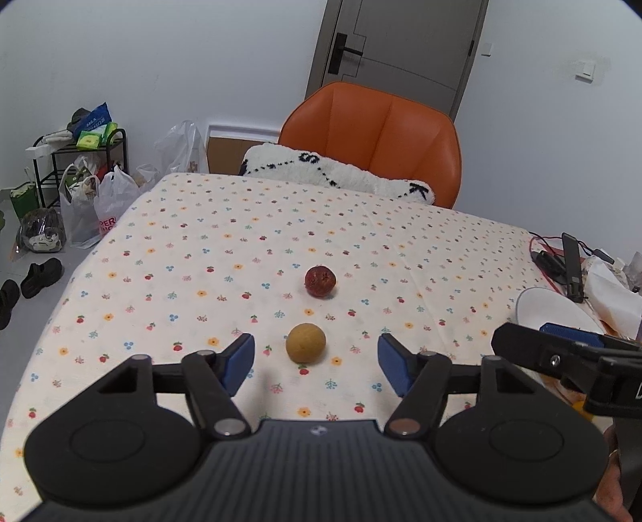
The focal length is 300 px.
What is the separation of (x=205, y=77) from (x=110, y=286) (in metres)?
1.51

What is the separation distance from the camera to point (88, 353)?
0.16 meters

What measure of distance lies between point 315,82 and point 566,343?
63.23 inches

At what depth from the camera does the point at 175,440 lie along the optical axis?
5.0 centimetres

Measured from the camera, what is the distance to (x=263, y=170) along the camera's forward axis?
67.3 centimetres

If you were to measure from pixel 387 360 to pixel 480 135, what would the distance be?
1613 mm

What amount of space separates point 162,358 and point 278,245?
167 millimetres

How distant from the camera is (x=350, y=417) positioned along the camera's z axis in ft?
0.58

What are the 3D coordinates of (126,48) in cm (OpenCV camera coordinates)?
(-103.0, -118.6, 102.6)

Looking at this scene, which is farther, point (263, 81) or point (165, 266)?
point (263, 81)

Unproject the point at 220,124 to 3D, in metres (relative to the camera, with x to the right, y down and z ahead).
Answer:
(-0.526, -0.783, 1.430)

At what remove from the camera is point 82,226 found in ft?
3.78

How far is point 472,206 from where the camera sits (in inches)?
55.02

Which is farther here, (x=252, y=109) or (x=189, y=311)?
(x=252, y=109)

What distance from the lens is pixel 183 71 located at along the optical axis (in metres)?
1.20

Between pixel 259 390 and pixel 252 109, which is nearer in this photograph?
pixel 259 390

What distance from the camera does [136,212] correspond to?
299 mm

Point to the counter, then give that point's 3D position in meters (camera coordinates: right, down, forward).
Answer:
(241,241), at (-0.078, -0.028, 0.298)
